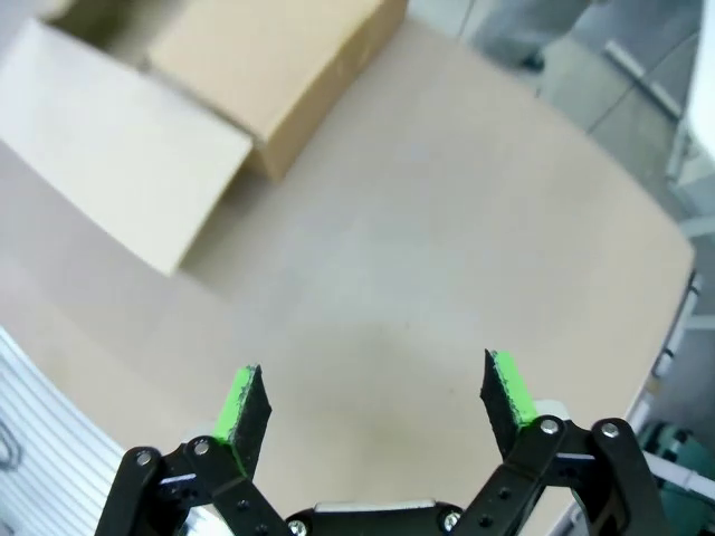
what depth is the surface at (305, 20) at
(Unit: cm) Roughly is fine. I'd say 28 centimetres.
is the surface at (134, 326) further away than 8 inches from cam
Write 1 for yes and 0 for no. 1
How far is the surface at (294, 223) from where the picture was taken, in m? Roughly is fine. The depth is 0.40 metres.
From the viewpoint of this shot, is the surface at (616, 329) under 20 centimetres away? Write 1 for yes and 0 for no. 0
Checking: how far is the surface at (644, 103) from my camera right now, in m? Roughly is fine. Somewhere near 1.36 metres.
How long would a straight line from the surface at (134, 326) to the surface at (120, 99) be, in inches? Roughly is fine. roughly 9 inches
